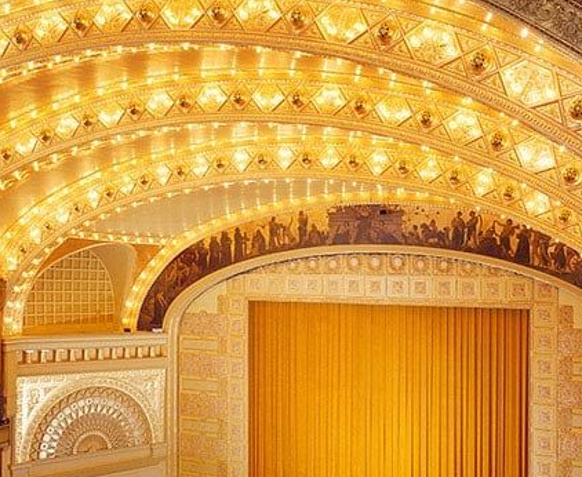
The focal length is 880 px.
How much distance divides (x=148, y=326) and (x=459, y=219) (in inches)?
314

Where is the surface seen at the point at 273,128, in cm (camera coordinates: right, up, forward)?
(-30, 175, 1470)

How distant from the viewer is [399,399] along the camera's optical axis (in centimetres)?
1893

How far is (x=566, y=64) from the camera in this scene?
841cm

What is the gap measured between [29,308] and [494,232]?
1034cm

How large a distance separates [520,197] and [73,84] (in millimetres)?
7200

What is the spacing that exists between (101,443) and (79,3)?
482 inches

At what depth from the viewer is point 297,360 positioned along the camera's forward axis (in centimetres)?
2013

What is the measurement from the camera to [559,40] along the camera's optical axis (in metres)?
6.19

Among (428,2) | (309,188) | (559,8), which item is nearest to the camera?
(559,8)

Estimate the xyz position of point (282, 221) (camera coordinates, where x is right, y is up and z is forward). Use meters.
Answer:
(-0.21, 0.34, 19.40)

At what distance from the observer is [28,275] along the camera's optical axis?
18.4 metres

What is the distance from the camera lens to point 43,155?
14.6m

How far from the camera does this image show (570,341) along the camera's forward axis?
16856mm

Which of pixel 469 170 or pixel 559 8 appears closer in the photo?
pixel 559 8

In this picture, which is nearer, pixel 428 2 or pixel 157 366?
pixel 428 2

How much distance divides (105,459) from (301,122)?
10824 millimetres

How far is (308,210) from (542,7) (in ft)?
42.3

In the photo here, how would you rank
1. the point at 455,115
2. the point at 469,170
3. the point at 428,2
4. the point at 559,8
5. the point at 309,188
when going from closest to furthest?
the point at 559,8 < the point at 428,2 < the point at 455,115 < the point at 469,170 < the point at 309,188

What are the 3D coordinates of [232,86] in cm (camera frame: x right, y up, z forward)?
(-85, 214, 1287)

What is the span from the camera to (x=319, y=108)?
1253 centimetres

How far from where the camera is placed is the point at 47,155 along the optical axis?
1456 cm

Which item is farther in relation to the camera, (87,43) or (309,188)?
(309,188)
